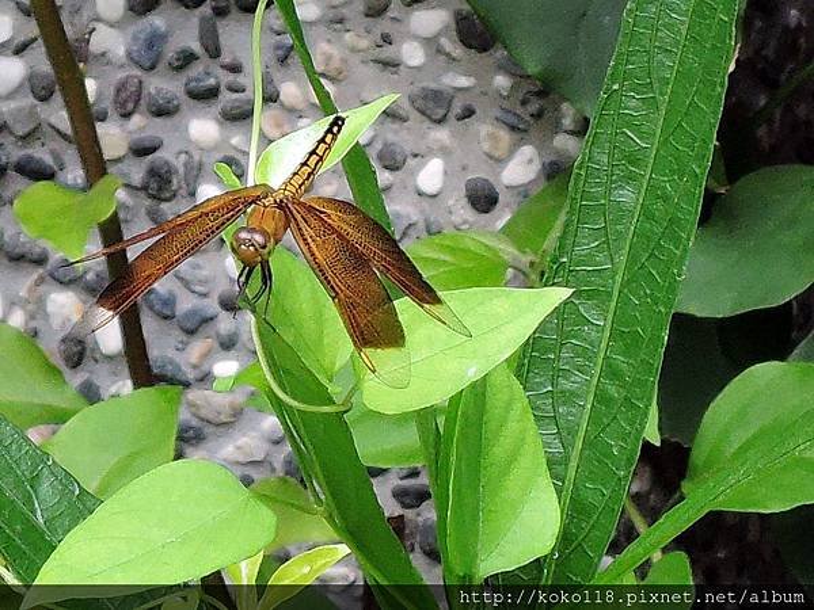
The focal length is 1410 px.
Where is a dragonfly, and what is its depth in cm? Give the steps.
Position in the image: (319, 243)
Opposite edges: (72, 262), (466, 327)
Span in the image = √((466 - 72)² + (327 - 262)²) = 399 px
Physical span ≈ 5.7 cm
Depth = focal length · physical span / span in the image = 1410 · 5.7 / 399 = 20.1 cm
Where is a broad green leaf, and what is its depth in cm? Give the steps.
Position in the image: (159, 533)
Opposite edges: (37, 576), (259, 500)
Span in the image = √((259 - 37)² + (576 - 500)²) = 235 px
Physical span ≈ 3.2 cm
Depth = focal length · physical span / span in the image = 1410 · 3.2 / 235 = 19.2 cm
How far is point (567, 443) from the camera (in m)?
0.245
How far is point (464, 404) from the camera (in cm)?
22.1
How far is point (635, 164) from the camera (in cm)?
23.8
